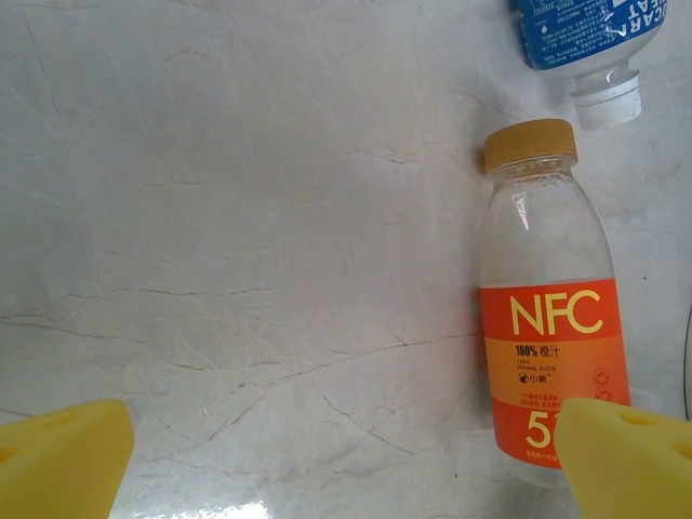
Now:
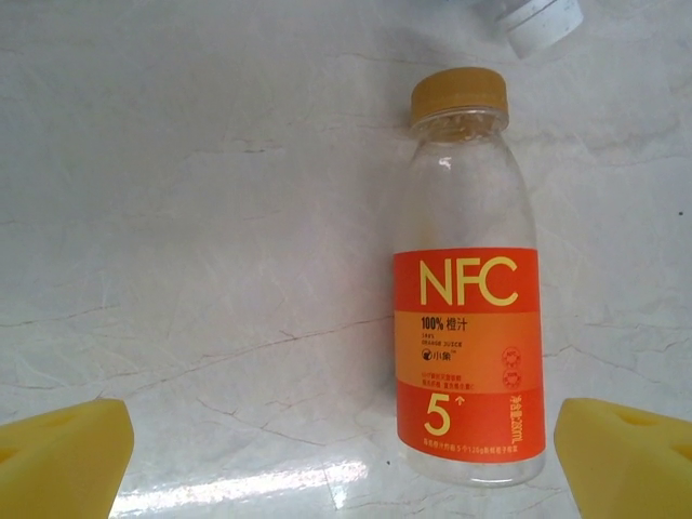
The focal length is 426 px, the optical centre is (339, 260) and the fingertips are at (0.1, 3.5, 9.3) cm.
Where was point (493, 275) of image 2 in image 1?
[579, 306]
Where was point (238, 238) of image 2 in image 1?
[375, 239]
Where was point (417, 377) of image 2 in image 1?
[516, 397]
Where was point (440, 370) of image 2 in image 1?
[537, 391]
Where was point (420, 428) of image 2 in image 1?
[522, 441]
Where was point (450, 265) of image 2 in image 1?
[539, 300]
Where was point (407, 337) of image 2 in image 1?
[502, 362]
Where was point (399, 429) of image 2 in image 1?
[499, 442]
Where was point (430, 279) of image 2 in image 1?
[521, 312]
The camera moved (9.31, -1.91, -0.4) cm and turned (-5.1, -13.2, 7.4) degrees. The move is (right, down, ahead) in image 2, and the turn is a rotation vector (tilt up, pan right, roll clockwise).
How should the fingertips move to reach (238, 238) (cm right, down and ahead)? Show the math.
In image 1: (375, 239)
Lens distortion: small
Corrected for the turn = (375, 239) rotated by (5.1, 13.2, -7.4) degrees = (472, 187)
Shift in x = 472 - 238 = 234 px
Pixels from centre = 472 - 339 = 133 px
Depth = (focal length * move right - pixels from centre * move ahead) / shift = (426 * 9.31 - 133 * (-0.4)) / 234 = (3966.06 - (-53.2)) / 234 = 4019.26 / 234 = 17.2 cm
Right of the camera = (x - centre x) * depth / focal length = (238 - 339) * 17.2 / 426 = -4.1 cm
Down from the camera = (y - centre y) * depth / focal length = (238 - 260) * 17.2 / 426 = -0.9 cm
From the fingertips = (right, down, depth) - fingertips = (-4.1, -0.9, 17.2) - (0.1, 3.5, 9.3) = (-4.2, -4.4, 7.9) cm
Would the fingertips close on that exact spot? no
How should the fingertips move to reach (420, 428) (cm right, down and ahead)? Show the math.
In image 1: (522, 441)
Lens distortion: small
Corrected for the turn = (522, 441) rotated by (5.1, 13.2, -7.4) degrees = (668, 386)
Shift in x = 668 - 420 = 248 px
Pixels from centre = 668 - 339 = 329 px
Depth = (focal length * move right - pixels from centre * move ahead) / shift = (426 * 9.31 - 329 * (-0.4)) / 248 = (3966.06 - (-131.6)) / 248 = 4097.66 / 248 = 16.5 cm
Right of the camera = (x - centre x) * depth / focal length = (420 - 339) * 16.5 / 426 = 3.1 cm
Down from the camera = (y - centre y) * depth / focal length = (428 - 260) * 16.5 / 426 = 6.5 cm
From the fingertips = (right, down, depth) - fingertips = (3.1, 6.5, 16.5) - (0.1, 3.5, 9.3) = (3.0, 3.0, 7.2) cm
Would the fingertips close on that exact spot? no
